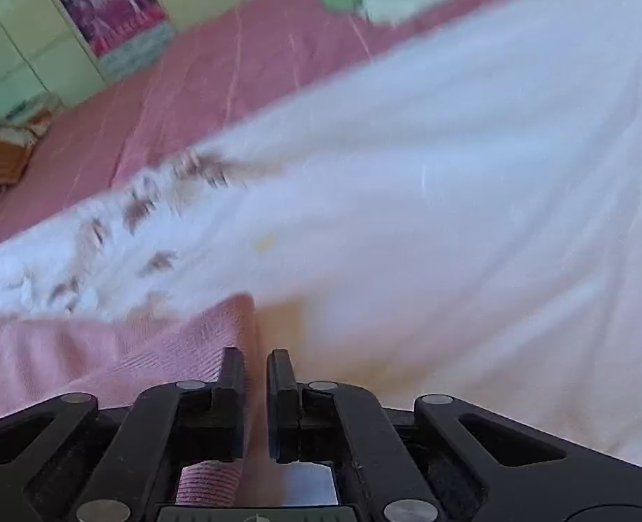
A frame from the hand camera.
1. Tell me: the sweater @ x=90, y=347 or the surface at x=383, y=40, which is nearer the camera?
sweater @ x=90, y=347
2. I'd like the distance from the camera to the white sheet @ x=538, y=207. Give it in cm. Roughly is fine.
19
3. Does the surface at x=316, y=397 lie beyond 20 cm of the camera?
no
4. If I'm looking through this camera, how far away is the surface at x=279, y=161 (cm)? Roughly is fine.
28
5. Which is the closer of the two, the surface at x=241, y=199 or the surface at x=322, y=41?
surface at x=241, y=199
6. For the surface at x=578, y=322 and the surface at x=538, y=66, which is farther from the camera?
surface at x=538, y=66
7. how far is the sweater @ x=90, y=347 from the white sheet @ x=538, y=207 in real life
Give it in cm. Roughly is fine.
21
